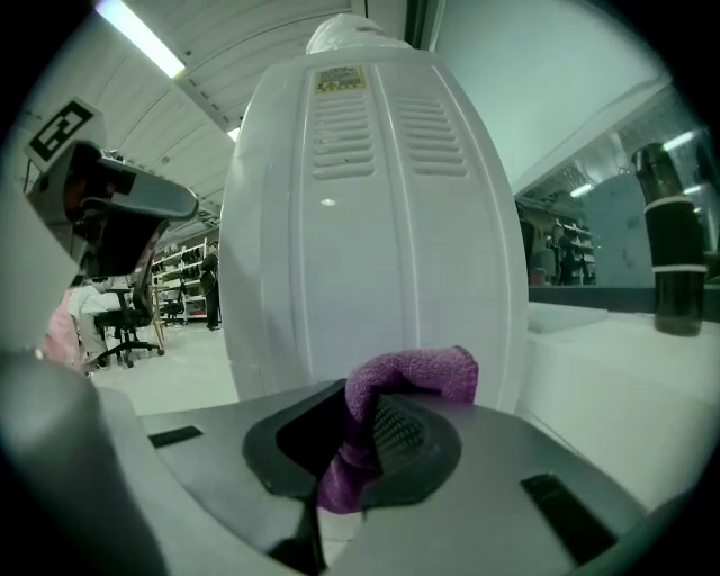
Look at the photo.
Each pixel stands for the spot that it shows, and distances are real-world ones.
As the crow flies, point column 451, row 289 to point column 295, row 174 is 6.0 inches.
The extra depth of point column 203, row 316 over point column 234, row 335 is 115.1 inches.
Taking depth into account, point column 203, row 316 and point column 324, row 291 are 182.7 inches apart.
